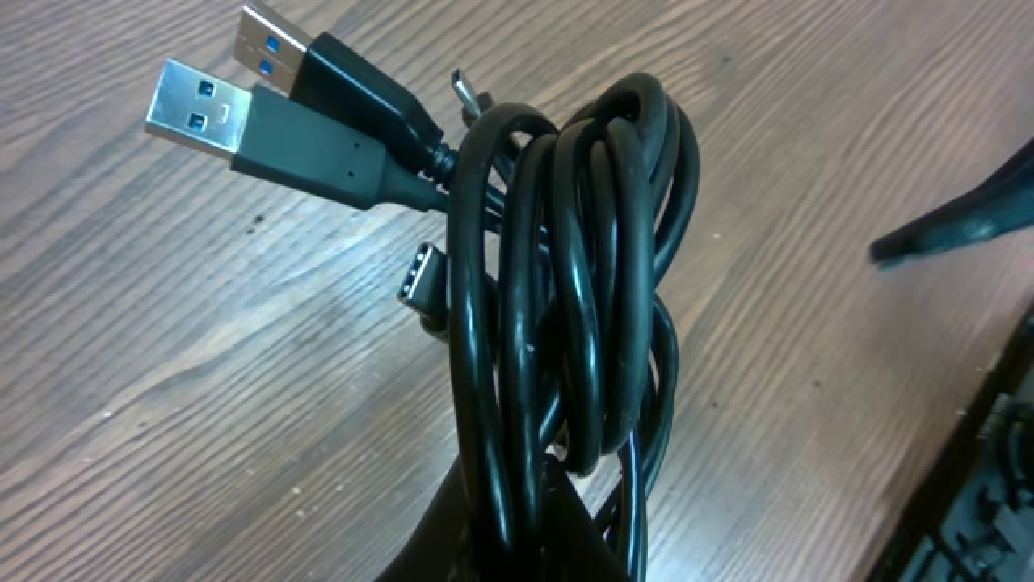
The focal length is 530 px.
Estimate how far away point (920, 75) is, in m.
0.44
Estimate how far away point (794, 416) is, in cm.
33.9
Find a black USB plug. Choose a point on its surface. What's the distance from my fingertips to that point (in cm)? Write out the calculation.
Where the fingertips would meet: pixel (513, 477), depth: about 9.5 cm
Black USB plug: pixel (285, 146), depth: about 9.0 cm
Ahead = object depth - fingertip depth = 9.0 - 9.5 = -0.5 cm
Right of the fingertips: about -3.9 cm
Down from the fingertips: about -5.9 cm
Total distance = sqrt(ahead^2 + right^2 + down^2) = sqrt((-0.5)^2 + (-3.9)^2 + (-5.9)^2) = 7.1 cm
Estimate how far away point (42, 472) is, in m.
0.22
